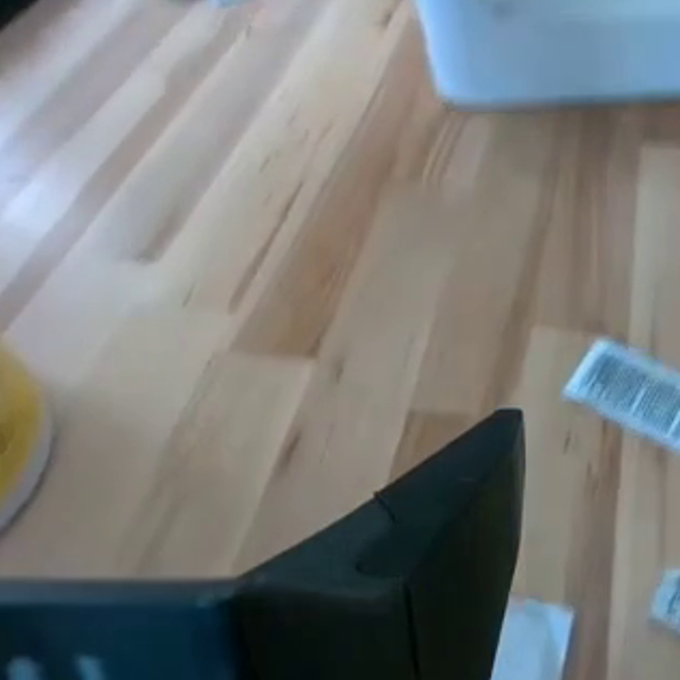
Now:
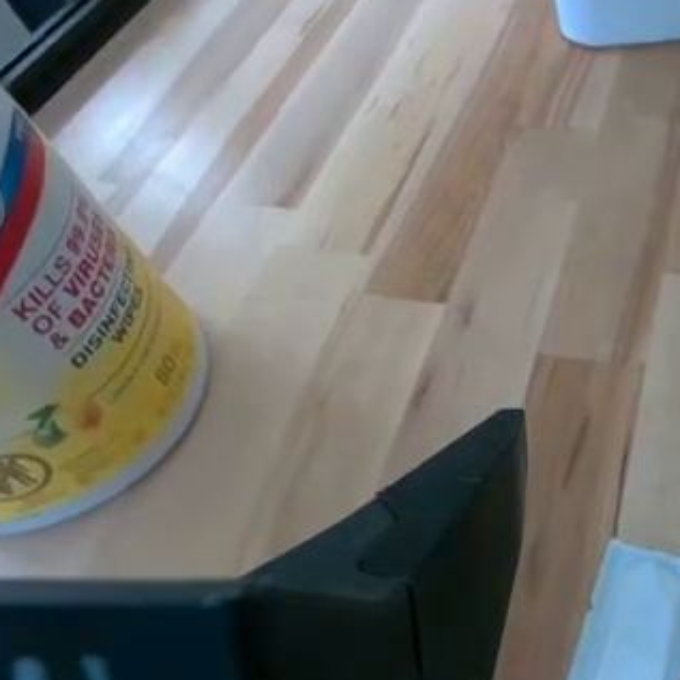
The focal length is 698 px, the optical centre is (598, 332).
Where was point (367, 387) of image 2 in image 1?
[232, 448]
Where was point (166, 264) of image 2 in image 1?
[5, 325]
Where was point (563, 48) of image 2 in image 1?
[438, 107]
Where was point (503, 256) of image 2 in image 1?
[375, 312]
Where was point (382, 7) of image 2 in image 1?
[254, 58]
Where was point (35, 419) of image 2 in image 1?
out of view
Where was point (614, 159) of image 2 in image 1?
[487, 217]
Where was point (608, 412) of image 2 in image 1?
hidden
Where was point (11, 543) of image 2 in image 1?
out of view
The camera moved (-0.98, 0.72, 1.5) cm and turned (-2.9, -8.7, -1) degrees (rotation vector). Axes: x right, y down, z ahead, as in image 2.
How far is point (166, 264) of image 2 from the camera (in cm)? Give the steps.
Same point in image 1: (5, 325)
Lens distortion: too large to triangulate
Estimated depth ≈ 31.7 cm
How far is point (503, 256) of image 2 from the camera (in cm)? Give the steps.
Same point in image 1: (375, 312)
Lens distortion: small
Corrected for the turn = (375, 312) rotated by (2.9, 8.7, 1) degrees = (487, 275)
Shift in y = 275 - 256 = 19 px
Pixels from centre = 275 - 332 = -57 px
Depth = (focal length × move down - pixels from centre × move ahead) / shift = (698 × 0.72 - (-57) × 1.5) / 19 = (502.56 - (-85.5)) / 19 = 588.06 / 19 = 31.0 cm
